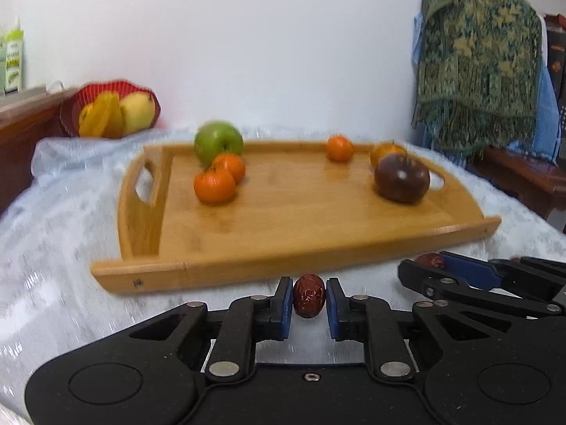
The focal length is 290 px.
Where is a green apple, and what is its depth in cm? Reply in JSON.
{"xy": [216, 137], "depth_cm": 30.5}
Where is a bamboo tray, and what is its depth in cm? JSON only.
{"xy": [303, 211], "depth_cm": 27.5}
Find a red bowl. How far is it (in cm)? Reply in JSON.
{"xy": [72, 105], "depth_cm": 40.3}
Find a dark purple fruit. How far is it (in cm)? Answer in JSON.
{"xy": [401, 178], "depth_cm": 29.9}
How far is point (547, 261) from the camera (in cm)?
15.4
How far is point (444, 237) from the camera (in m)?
0.25
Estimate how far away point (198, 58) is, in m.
0.59
